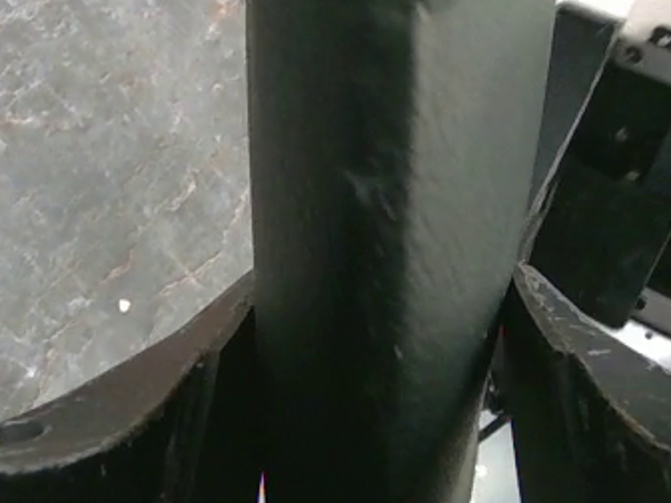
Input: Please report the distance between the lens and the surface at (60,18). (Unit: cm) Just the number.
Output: 42.8
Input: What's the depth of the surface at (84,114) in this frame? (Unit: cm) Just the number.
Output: 42.2
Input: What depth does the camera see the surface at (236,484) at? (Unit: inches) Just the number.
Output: 4.5
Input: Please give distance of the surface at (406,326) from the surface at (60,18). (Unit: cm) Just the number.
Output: 39.5
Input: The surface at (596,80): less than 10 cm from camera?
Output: No
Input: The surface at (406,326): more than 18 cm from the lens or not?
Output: No
